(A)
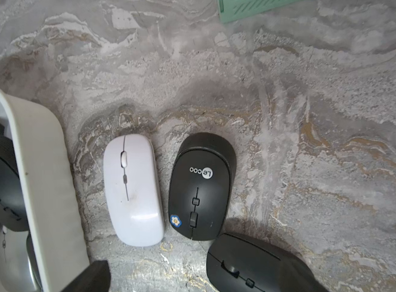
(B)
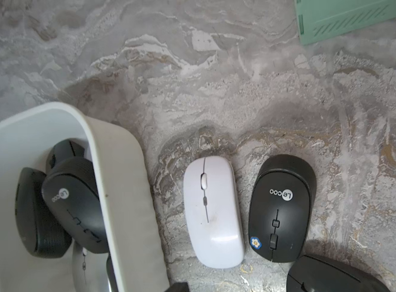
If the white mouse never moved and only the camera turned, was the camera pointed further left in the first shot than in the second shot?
no

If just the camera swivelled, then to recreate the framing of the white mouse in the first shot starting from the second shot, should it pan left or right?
right

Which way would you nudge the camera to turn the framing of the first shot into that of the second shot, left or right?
left

